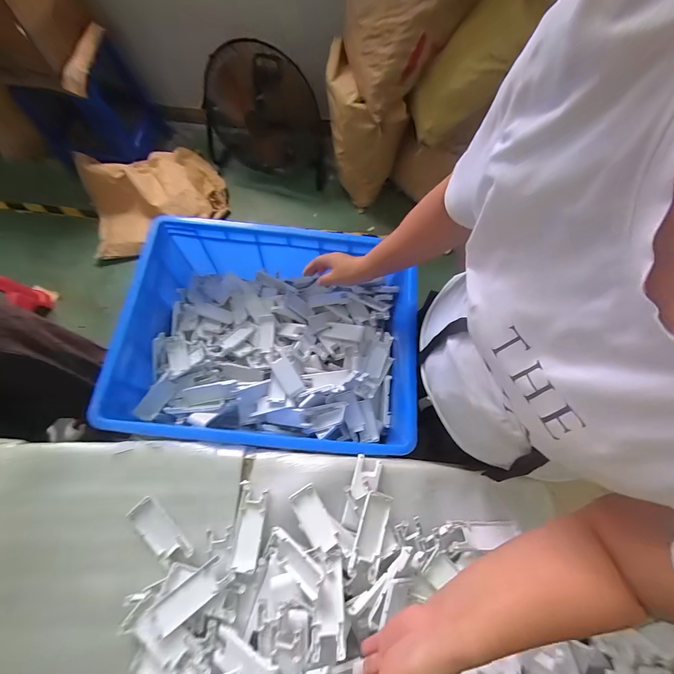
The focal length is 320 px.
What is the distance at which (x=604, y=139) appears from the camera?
16.9 centimetres

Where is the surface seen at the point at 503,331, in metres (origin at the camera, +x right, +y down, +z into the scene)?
(0.134, -0.004, 0.254)

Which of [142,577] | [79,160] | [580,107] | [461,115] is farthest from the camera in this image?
[79,160]

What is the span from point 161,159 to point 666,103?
66.58 inches

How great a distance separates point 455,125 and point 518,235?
4.023 ft

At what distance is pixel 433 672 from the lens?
0.832ft

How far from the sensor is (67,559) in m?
0.442

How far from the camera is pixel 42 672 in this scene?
0.403m

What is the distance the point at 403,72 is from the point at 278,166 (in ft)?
2.495

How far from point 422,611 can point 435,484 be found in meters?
0.223

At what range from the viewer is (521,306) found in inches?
9.41

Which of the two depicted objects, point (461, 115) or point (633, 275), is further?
point (461, 115)

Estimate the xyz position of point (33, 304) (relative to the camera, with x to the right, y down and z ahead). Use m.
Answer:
(-1.176, -0.128, 1.223)

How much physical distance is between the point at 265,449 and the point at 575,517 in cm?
40.3

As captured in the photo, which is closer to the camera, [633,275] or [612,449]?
[633,275]

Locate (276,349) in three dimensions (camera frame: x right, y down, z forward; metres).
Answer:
(-0.127, 0.027, 0.666)

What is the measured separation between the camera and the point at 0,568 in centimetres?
43.1

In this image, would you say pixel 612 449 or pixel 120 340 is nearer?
pixel 612 449

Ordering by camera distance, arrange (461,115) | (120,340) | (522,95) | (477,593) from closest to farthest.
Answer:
(522,95)
(477,593)
(120,340)
(461,115)

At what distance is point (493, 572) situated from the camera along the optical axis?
0.299 meters

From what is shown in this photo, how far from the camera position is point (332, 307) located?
0.748 m

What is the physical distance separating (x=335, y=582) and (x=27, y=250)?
1781 mm

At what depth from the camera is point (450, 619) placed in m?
0.274
